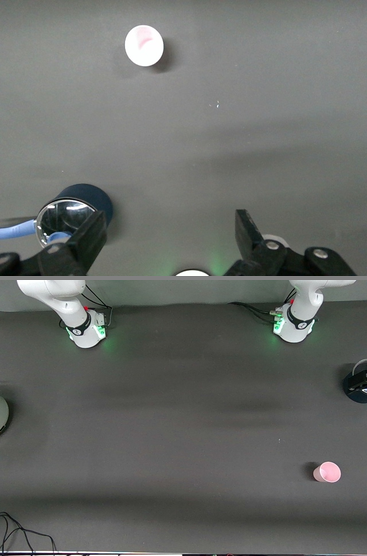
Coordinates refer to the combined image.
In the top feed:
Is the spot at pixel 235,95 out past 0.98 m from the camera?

no

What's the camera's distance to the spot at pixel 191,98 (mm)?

550 mm

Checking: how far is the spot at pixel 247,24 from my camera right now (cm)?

50.6 cm

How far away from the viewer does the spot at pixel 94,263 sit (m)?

0.682 m

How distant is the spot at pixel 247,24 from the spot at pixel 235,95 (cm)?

15.9 cm

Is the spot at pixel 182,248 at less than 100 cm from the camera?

yes

